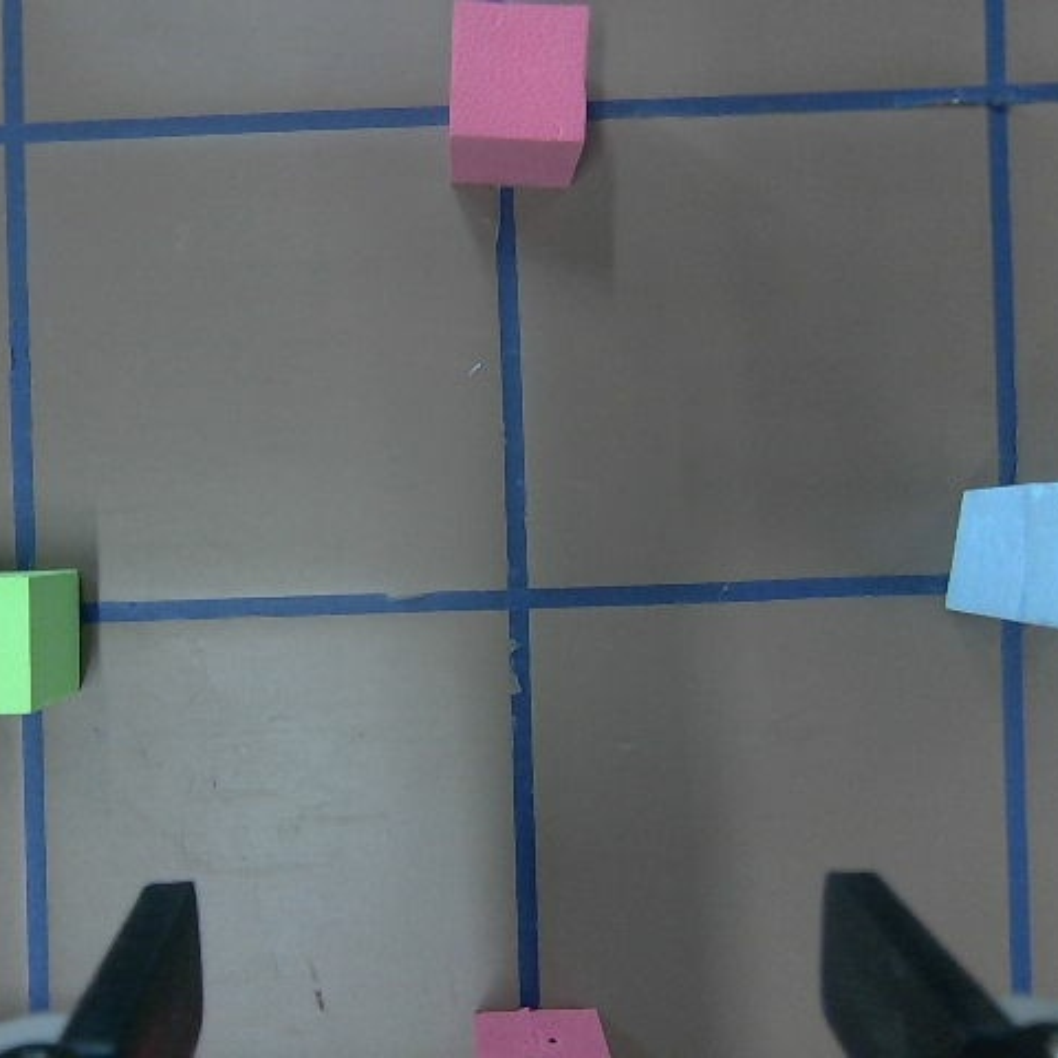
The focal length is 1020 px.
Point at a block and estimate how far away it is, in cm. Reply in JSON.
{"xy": [519, 54], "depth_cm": 44.4}
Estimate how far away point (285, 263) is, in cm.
50.3
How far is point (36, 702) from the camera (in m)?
0.449
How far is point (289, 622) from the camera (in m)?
0.502
